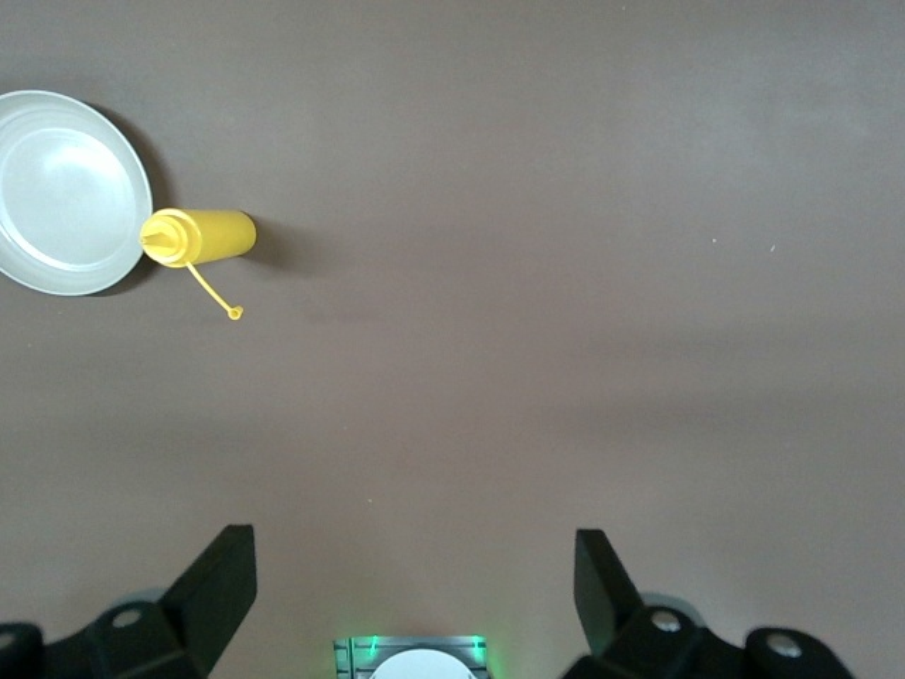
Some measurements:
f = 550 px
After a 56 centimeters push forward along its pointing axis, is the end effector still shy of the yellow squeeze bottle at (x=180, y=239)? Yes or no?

No.

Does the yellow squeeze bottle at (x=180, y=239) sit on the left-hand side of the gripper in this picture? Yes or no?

Yes.

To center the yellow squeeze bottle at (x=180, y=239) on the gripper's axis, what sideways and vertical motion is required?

Left 20.6 centimeters / up 10.9 centimeters.

